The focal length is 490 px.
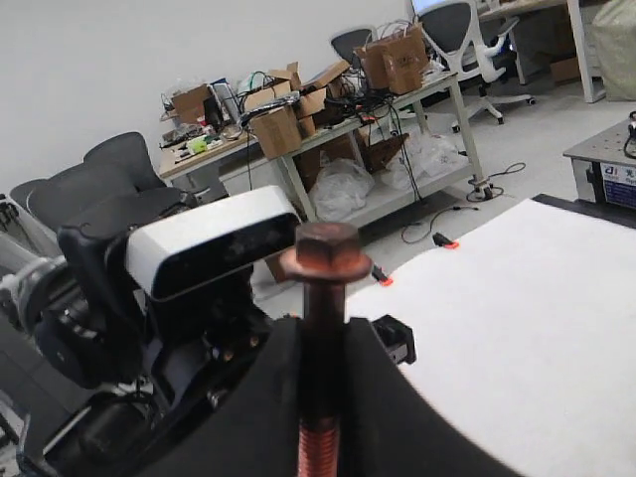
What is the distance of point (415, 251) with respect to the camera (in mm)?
2208

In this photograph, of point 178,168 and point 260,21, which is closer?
point 178,168

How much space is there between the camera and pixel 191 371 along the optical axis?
0.207 meters

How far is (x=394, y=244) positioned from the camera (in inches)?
92.71

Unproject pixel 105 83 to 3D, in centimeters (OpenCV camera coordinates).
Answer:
(-150.5, -92.1, 338.1)

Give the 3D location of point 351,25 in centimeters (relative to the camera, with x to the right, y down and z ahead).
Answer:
(21.0, -145.1, 368.9)

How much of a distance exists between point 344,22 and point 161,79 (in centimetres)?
141.0

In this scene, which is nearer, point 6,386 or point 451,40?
point 6,386

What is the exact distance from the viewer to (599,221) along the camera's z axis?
0.712 m

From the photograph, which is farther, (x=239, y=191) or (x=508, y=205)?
(x=239, y=191)

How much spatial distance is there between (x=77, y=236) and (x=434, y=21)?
325.9 cm

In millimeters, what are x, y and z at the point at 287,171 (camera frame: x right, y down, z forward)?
(-170, -218, 2305)

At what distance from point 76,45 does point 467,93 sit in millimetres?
2787

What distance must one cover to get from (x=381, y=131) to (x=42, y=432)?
2.612m

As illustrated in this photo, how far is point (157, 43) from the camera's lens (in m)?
3.391

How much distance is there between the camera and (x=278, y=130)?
2163mm

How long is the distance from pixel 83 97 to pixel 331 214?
2045 millimetres

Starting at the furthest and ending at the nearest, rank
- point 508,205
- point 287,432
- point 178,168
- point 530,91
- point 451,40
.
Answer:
point 530,91, point 451,40, point 178,168, point 508,205, point 287,432

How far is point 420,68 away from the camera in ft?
7.547

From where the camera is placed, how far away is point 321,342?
10.0cm

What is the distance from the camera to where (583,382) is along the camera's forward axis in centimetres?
47.5

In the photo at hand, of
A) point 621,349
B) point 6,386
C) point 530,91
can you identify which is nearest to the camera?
point 6,386

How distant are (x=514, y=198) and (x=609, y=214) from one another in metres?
1.589
